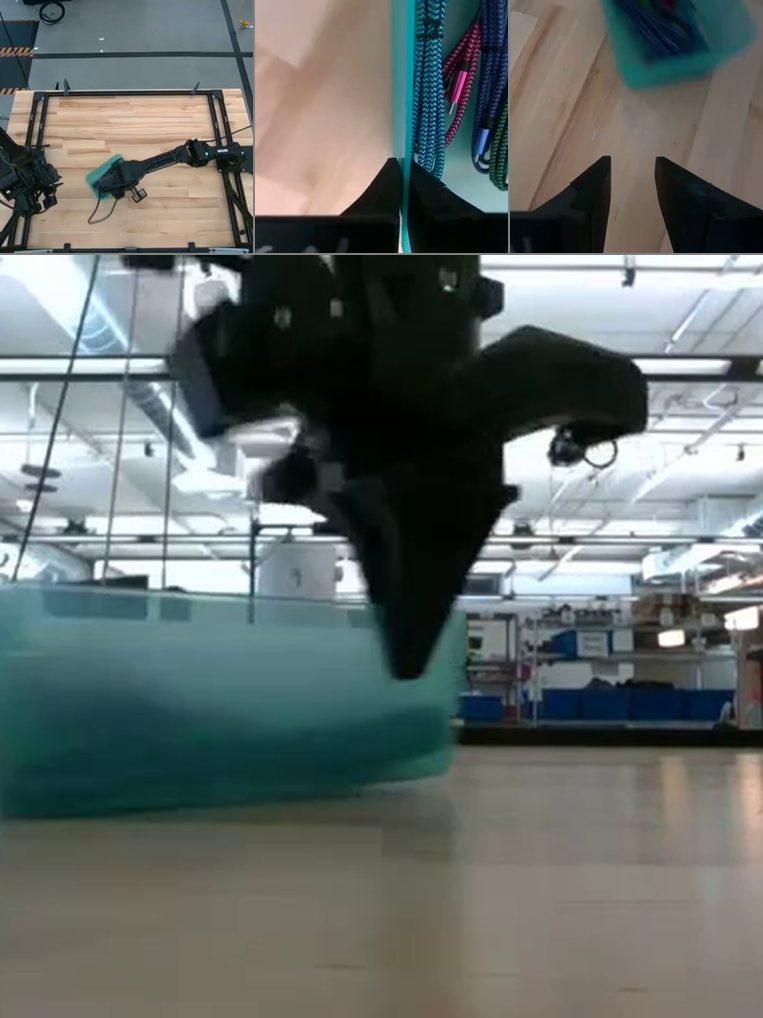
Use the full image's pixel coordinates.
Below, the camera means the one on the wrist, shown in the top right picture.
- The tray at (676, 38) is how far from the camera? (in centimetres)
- 27.5 cm.
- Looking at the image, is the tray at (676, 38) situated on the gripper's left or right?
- Right.
